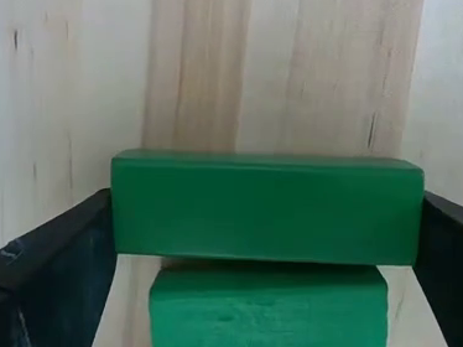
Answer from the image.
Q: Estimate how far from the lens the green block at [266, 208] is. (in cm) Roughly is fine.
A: 8 centimeters
